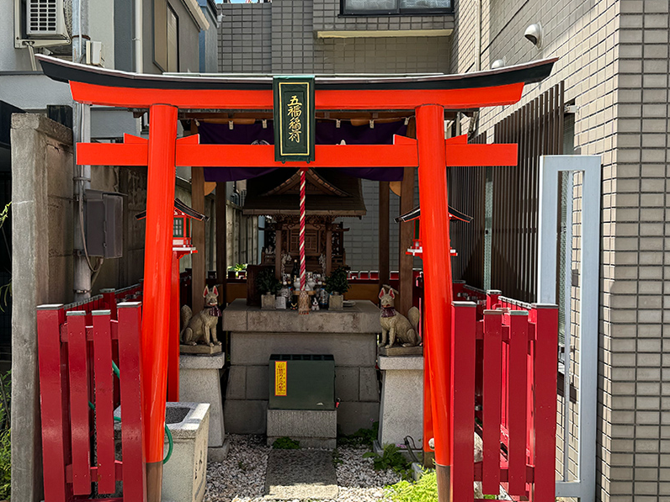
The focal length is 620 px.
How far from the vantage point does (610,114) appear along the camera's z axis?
530cm

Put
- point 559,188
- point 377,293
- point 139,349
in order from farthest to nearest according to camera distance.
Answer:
1. point 377,293
2. point 559,188
3. point 139,349

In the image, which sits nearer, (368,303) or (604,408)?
(604,408)

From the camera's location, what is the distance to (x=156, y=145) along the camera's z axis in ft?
17.9

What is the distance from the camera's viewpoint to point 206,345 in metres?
8.04

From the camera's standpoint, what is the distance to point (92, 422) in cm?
551

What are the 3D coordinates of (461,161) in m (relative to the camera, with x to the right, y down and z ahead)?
(1.15, -0.82, 5.78)

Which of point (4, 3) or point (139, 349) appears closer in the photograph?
point (139, 349)

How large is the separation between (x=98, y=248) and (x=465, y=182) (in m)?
6.18

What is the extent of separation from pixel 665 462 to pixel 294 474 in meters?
3.83

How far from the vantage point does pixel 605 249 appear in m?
5.33

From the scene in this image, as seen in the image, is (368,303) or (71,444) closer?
(71,444)

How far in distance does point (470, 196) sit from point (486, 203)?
3.46 feet

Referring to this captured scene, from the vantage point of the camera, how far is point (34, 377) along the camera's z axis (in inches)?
194

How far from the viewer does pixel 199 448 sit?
6.05m

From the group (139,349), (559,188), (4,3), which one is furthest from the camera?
(4,3)

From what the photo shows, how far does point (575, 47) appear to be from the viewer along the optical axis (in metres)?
6.13

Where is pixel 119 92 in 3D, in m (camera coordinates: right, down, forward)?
(-1.96, -1.45, 5.51)

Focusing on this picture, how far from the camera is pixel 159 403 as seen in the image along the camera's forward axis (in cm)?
528

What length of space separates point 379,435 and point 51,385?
4.58 metres

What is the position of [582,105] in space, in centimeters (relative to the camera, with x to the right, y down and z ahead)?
(226, -134, 591)

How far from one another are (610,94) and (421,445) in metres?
4.70

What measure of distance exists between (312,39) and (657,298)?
11241mm
